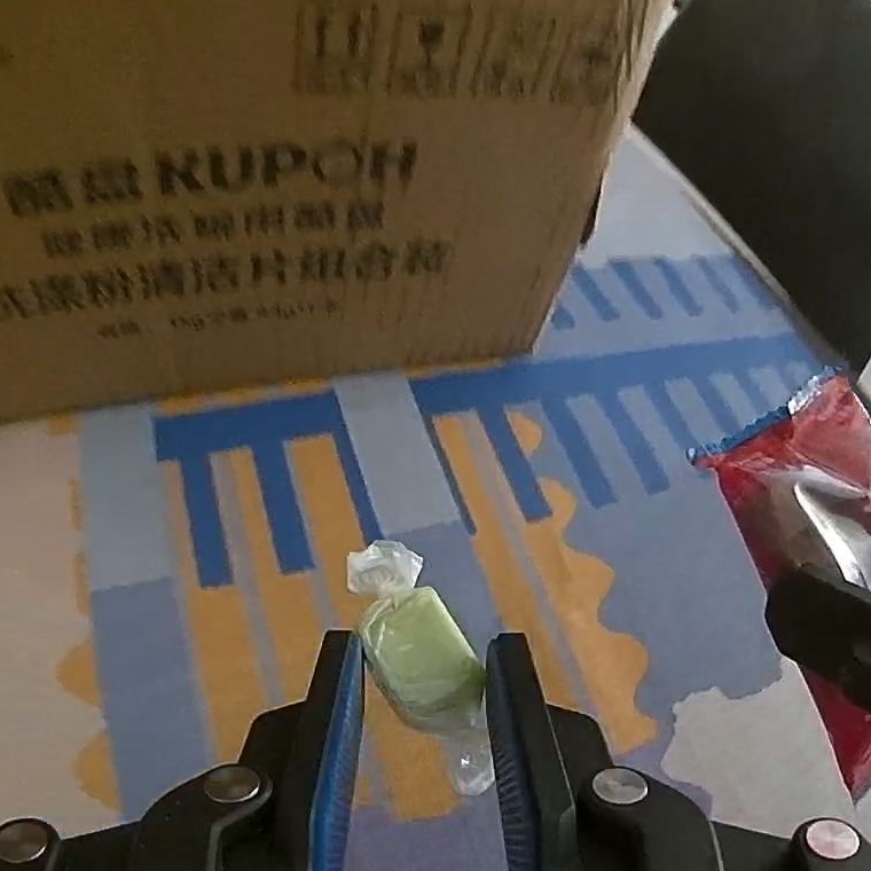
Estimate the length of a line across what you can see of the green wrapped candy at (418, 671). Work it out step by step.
Physical span ≈ 1.8 cm
Edge pixels: (381, 694), (469, 642)
Apparent span = √((469 - 381)² + (694 - 642)²) = 102 px
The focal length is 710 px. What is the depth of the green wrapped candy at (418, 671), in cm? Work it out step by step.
Depth = focal length · physical span / apparent span = 710 · 1.8 / 102 = 12.5 cm
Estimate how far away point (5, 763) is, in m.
0.148
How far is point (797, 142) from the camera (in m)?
0.559
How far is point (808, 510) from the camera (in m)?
0.122
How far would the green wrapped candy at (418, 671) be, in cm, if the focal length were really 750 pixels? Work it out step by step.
Depth = focal length · physical span / apparent span = 750 · 1.8 / 102 = 13.2 cm
